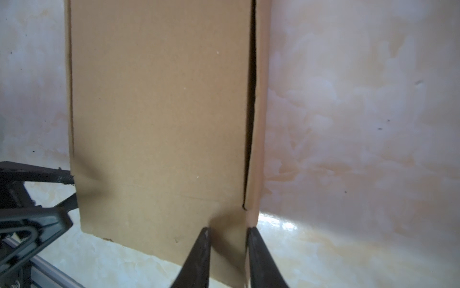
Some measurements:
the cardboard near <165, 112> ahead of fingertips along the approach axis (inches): 1.4
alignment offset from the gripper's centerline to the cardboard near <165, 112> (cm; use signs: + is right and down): (-3.7, -6.0)
